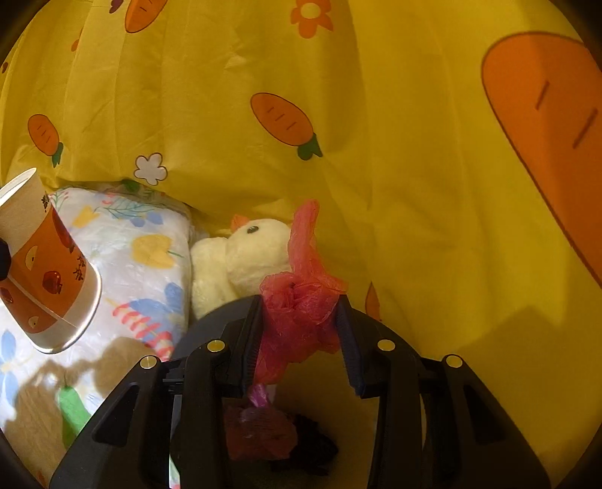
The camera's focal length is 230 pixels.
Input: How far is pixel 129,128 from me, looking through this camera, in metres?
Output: 0.254
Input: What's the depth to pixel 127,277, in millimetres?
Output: 239
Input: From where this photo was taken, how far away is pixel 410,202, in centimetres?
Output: 18.2
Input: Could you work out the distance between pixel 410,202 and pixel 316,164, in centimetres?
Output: 27.7
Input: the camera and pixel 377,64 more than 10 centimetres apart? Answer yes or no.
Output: Yes
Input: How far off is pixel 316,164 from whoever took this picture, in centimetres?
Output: 42.5
